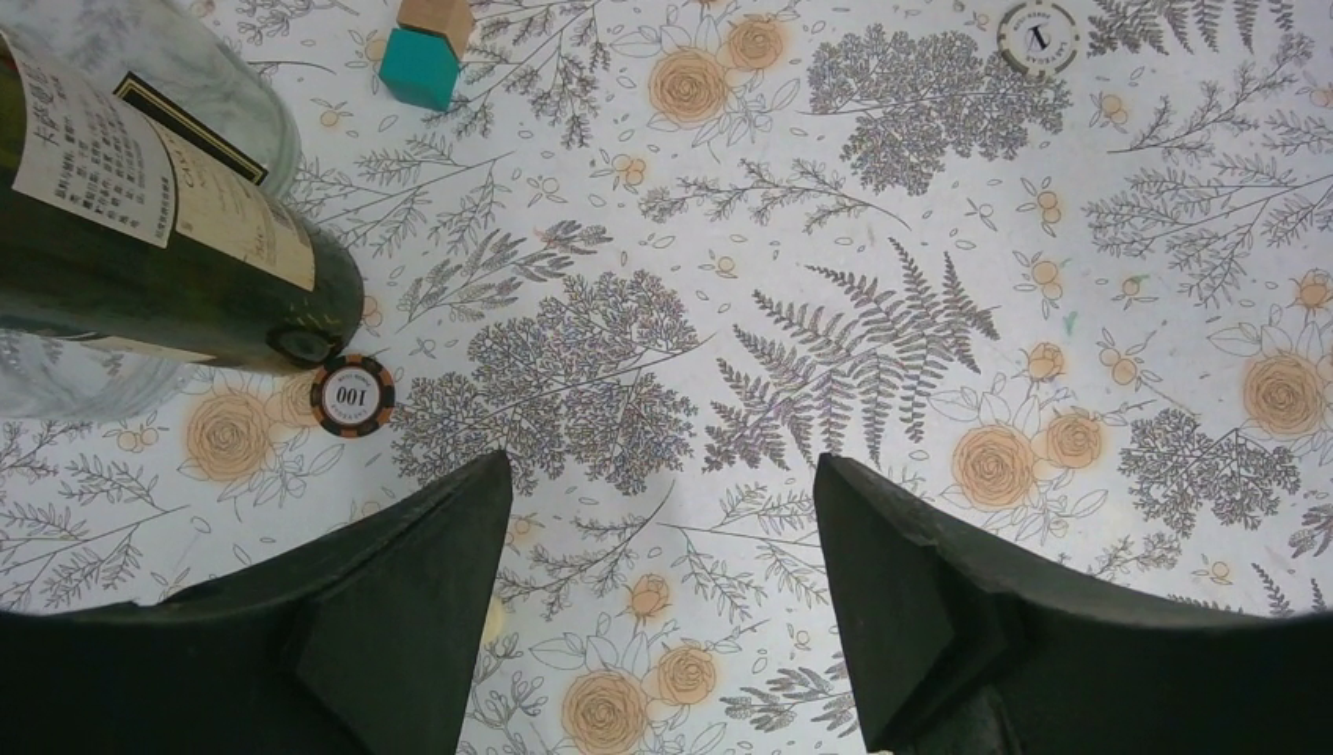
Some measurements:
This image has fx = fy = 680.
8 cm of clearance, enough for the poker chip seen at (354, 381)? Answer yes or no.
Yes.
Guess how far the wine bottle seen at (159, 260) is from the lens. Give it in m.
0.193
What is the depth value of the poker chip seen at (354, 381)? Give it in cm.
31.9
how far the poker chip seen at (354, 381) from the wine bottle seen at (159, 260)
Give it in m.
0.131
